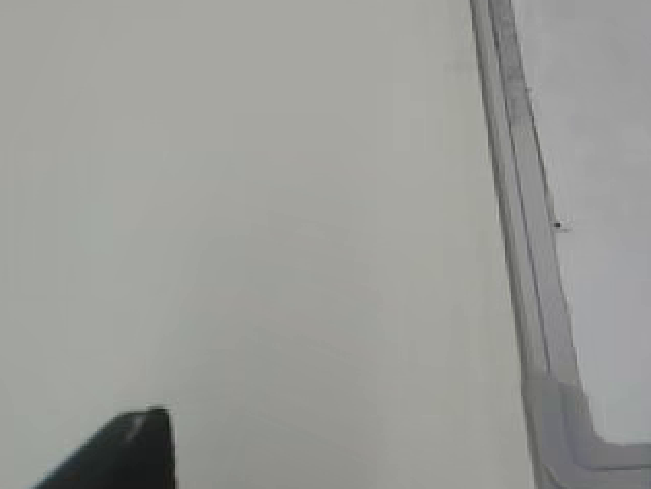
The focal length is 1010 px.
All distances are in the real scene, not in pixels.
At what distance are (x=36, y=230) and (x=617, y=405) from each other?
0.25 meters

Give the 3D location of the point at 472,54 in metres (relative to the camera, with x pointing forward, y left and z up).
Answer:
(0.477, -0.070, 0.090)

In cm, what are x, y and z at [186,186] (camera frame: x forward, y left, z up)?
(44.9, 6.1, 2.5)

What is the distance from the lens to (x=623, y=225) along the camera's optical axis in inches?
15.87

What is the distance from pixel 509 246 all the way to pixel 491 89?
0.281 ft

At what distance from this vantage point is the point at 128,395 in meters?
0.39

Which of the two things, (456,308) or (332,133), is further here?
(332,133)

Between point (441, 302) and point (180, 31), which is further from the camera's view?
point (180, 31)

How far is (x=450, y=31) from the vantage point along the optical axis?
488 mm

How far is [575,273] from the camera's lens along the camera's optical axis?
0.39m

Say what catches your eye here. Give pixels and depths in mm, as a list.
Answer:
- pale table (132, 126): 475 mm

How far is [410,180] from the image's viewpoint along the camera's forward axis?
0.44 m

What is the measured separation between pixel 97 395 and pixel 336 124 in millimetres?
159

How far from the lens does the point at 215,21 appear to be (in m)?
0.51

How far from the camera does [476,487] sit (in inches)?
13.85

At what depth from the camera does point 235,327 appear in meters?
0.40
